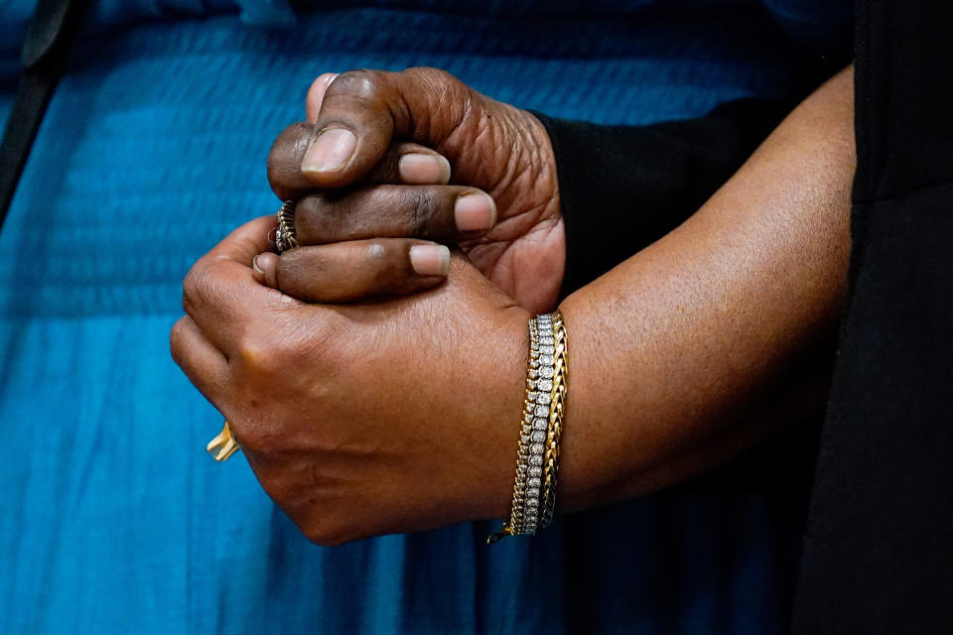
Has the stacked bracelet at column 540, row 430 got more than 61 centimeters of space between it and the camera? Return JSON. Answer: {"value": false}
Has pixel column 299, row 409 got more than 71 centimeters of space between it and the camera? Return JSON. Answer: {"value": false}
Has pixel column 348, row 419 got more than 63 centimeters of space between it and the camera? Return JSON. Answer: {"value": false}
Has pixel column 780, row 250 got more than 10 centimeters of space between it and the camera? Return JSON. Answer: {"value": true}
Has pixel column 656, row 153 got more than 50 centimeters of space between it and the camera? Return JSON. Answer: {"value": false}
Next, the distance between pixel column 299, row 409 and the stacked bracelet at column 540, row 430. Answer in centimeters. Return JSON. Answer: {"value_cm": 6.9}
